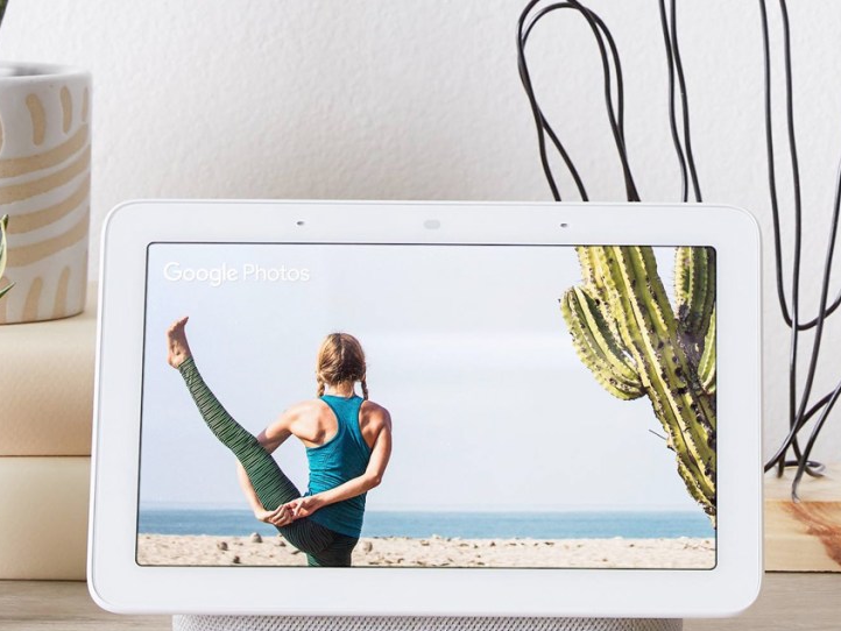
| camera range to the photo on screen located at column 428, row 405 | 52.6cm |
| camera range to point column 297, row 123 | 69.2cm |
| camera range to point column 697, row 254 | 53.1cm |
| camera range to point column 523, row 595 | 51.0cm |
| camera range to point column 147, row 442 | 52.3cm |
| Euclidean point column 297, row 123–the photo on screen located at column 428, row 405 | 19.7cm |
